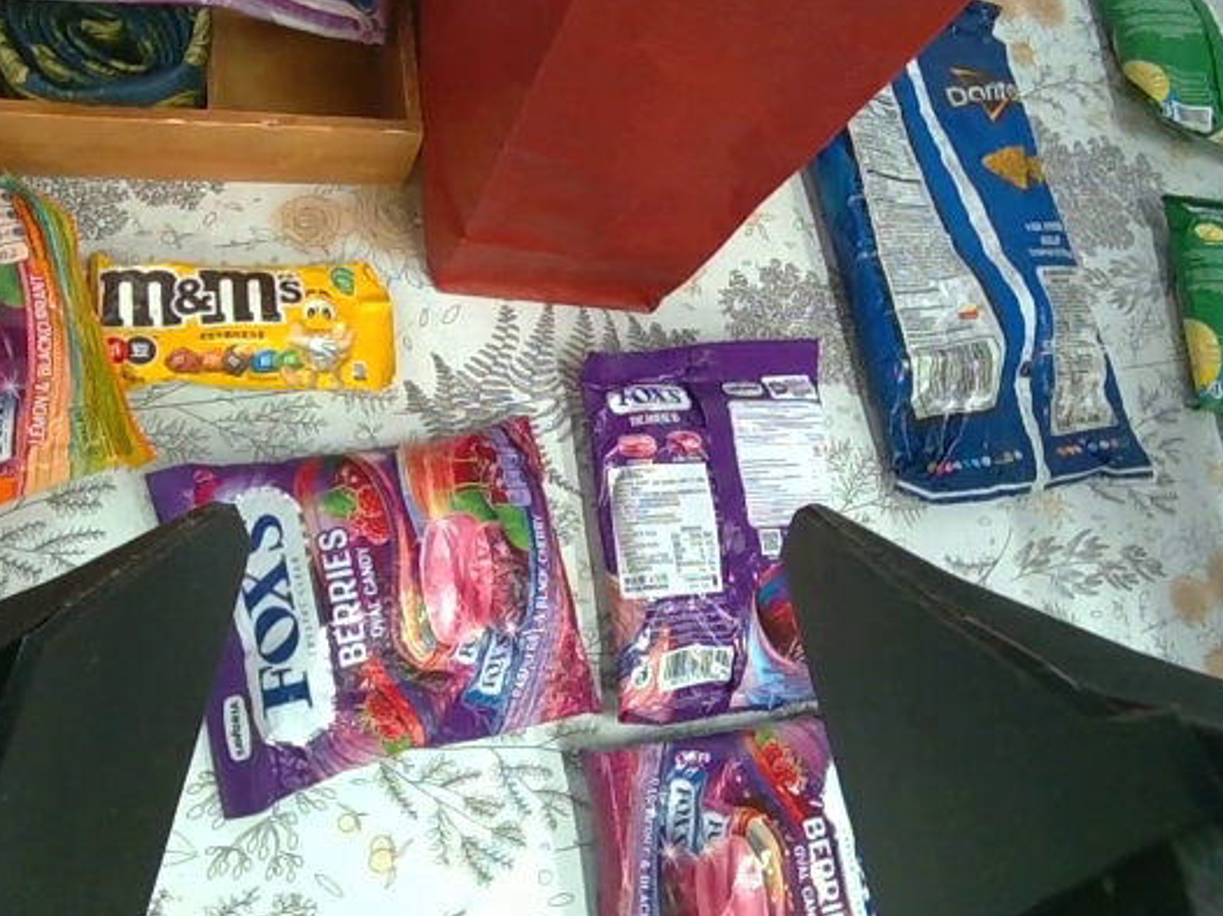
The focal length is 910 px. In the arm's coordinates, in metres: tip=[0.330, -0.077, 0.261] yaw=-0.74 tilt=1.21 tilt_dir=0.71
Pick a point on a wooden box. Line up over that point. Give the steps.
Wooden box: at (89, 134)
Where the gripper would land: (349, 629)
Gap right in the image ~ -0.117 m
Gap up in the image ~ 0.192 m
Image right, in the arm's axes = (cos(yaw), sin(yaw)) = (cos(-0.74), sin(-0.74)) = (0.738, -0.674)
Image up, in the arm's axes = (-sin(yaw), cos(yaw)) = (0.674, 0.738)
Move = gap right * image right + gap up * image up = -0.117 * (0.738, -0.674) + 0.192 * (0.674, 0.738) = (0.043, 0.221) m
New position = tip + move = (0.330, -0.077) + (0.043, 0.221) = (0.373, 0.144) m
Distance to move = sqrt(0.043**2 + 0.221**2) = 0.225 m
Lined up already (within 0.02 m)? 0.225 >= 0.02, so no
